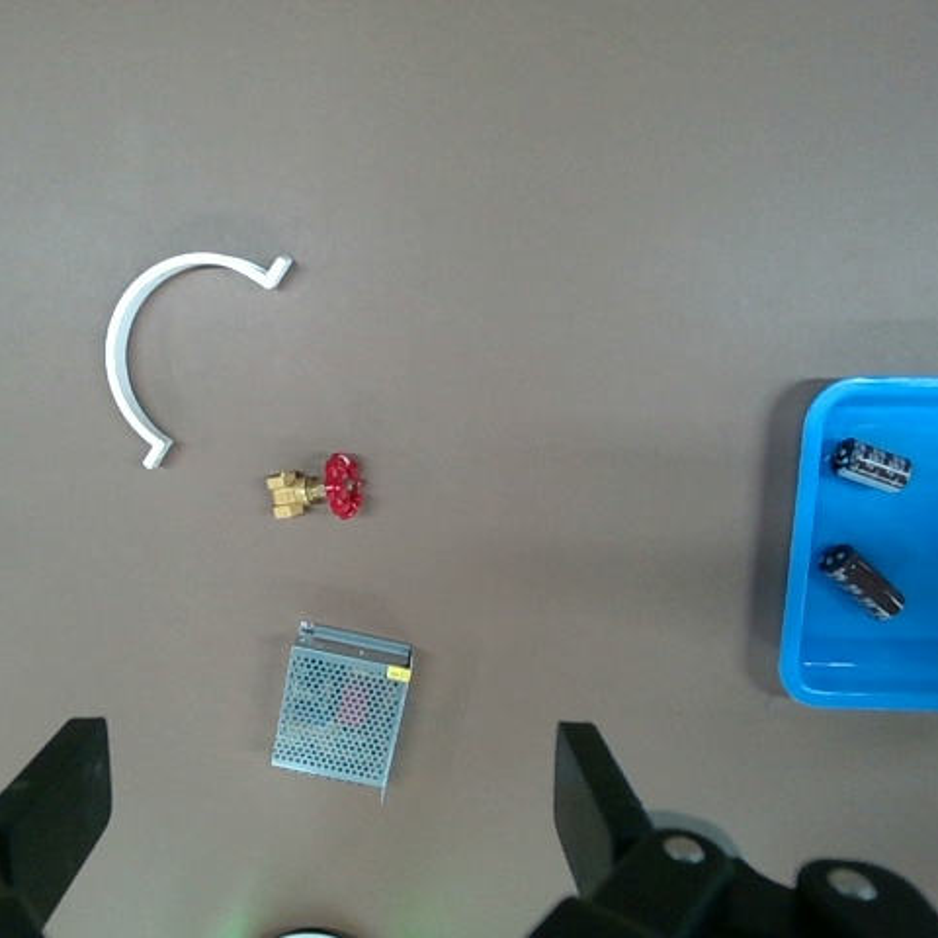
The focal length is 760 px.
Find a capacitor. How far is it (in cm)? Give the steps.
Position in the image: (860, 581)
Endpoints: (828, 551), (898, 614)
Apparent size = sqrt((898 - 828)**2 + (614 - 551)**2) = 94 px
True size ~ 7.0 cm
Depth = focal length * true size / apparent size = 760 * 7.0 / 94 = 56.6 cm
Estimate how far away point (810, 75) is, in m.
0.551
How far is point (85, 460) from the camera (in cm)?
63.5
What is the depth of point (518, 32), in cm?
55.7
